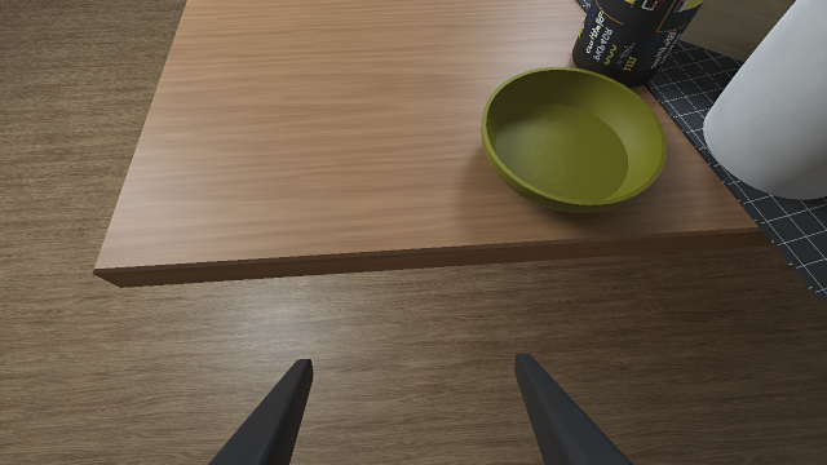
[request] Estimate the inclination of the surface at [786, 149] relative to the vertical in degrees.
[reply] approx. 3 degrees
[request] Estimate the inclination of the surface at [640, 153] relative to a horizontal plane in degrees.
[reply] approx. 56 degrees
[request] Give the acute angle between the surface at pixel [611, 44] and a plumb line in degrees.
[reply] approx. 0 degrees
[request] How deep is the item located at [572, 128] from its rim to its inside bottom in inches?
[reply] approx. 0.8 in
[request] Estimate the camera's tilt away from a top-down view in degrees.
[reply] approx. 28 degrees
